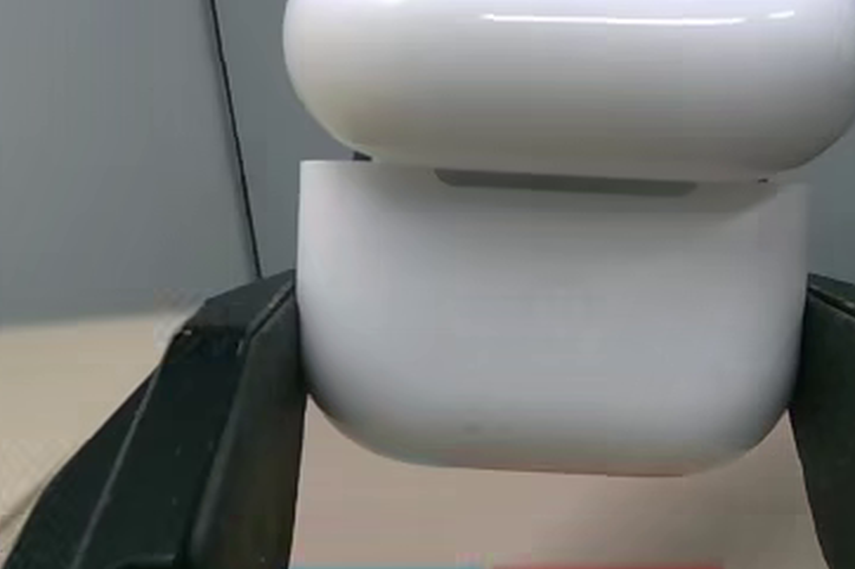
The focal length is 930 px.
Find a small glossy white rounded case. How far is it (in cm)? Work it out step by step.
Location: (558, 279)
Edge pixels: (301, 185), (806, 212)
Apparent size = √((806 - 301)² + (212 - 185)²) = 506 px
Real size ≈ 4.8 cm
Depth = focal length · real size / apparent size = 930 · 4.8 / 506 = 8.8 cm
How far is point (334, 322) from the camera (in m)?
0.09
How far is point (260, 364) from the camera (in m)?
0.08
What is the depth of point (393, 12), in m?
0.07
